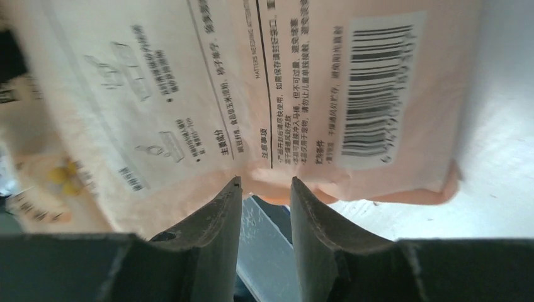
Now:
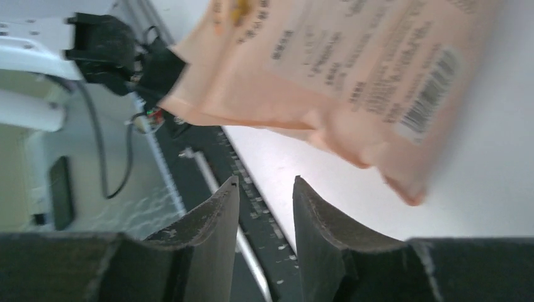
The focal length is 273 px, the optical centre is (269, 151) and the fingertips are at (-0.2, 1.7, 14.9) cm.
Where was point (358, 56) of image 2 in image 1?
[236, 109]
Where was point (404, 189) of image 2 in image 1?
[420, 189]
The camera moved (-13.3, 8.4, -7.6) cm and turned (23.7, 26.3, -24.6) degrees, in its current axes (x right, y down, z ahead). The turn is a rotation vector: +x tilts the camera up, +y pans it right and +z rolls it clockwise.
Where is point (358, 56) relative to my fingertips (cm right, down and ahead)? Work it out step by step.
In image 1: (236, 109)
Lens distortion: small
Corrected for the turn = (236, 109) rotated by (-23.7, -26.3, 24.6) degrees = (91, 182)
Disparity in x = 91 - 358 = -267 px
Pixels from centre = 91 - 269 = -178 px
Depth = (focal length * move right - pixels from centre * move ahead) / disparity = (273 * (-13.3) - (-178) * (-7.6)) / (-267) = (-3630.9 - 1352.8) / (-267) = -4983.7 / (-267) = 18.7 cm
Right of the camera = (x - centre x) * depth / focal length = (358 - 269) * 18.7 / 273 = 6.1 cm
Down from the camera = (y - centre y) * depth / focal length = (56 - 151) * 18.7 / 273 = -6.5 cm
From the fingertips = (right, down, depth) - fingertips = (6.1, -6.5, 18.7) - (-0.2, 1.7, 14.9) = (6.3, -8.2, 3.8) cm
Between the fingers? no
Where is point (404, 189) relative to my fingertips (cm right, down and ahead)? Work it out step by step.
In image 1: (420, 189)
Lens distortion: small
Corrected for the turn = (420, 189) rotated by (-23.7, -26.3, 24.6) degrees = (241, 344)
Disparity in x = 241 - 404 = -163 px
Pixels from centre = 241 - 269 = -28 px
Depth = (focal length * move right - pixels from centre * move ahead) / disparity = (273 * (-13.3) - (-28) * (-7.6)) / (-163) = (-3630.9 - 212.8) / (-163) = -3843.7 / (-163) = 23.6 cm
Right of the camera ≈ 11.8 cm
Down from the camera ≈ 3.4 cm
From the fingertips = (right, down, depth) - fingertips = (11.8, 3.4, 23.6) - (-0.2, 1.7, 14.9) = (12.0, 1.7, 8.7) cm
Between the fingers? no
